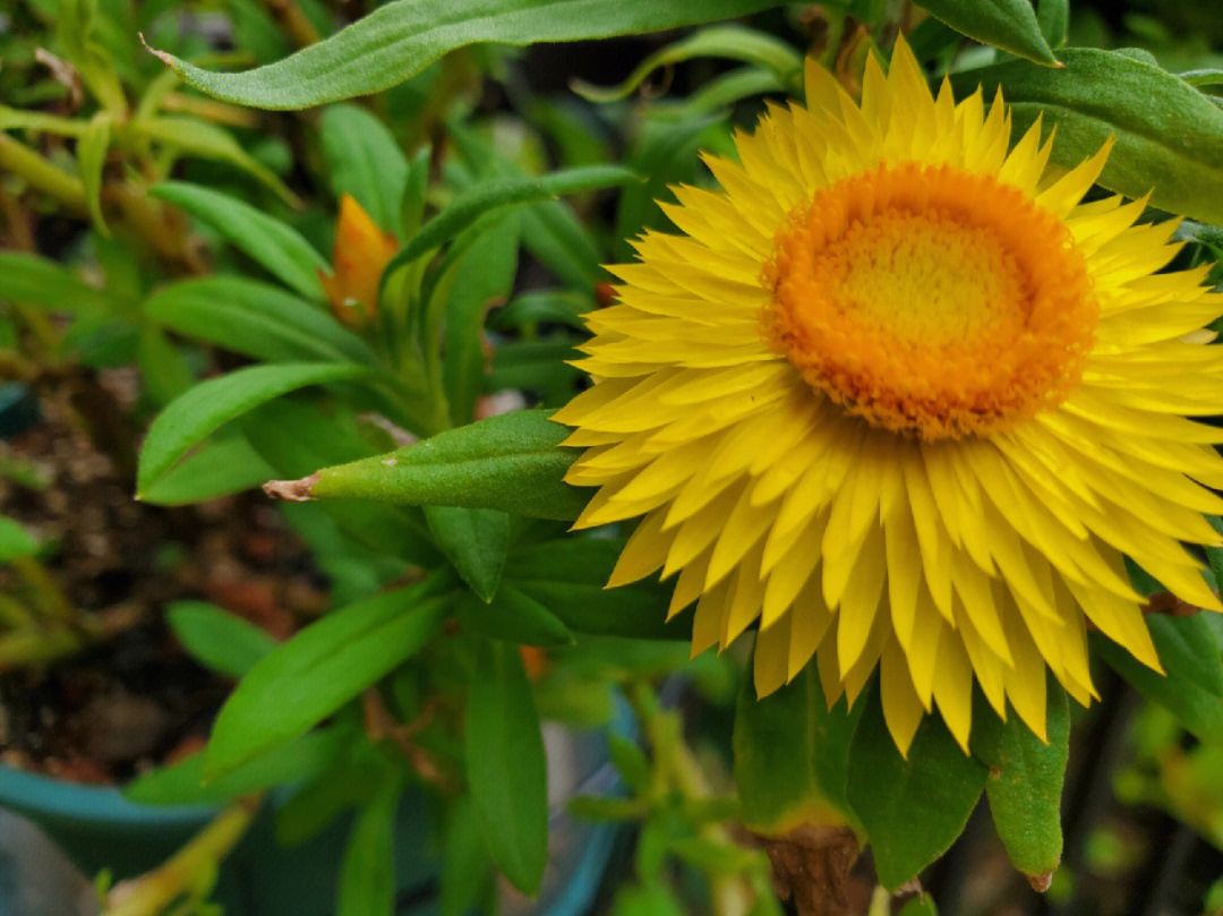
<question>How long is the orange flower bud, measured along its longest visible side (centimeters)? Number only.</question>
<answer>1.2</answer>
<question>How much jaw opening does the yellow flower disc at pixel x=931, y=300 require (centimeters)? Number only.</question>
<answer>2.5</answer>
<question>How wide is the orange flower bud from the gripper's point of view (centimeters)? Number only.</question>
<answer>0.6</answer>
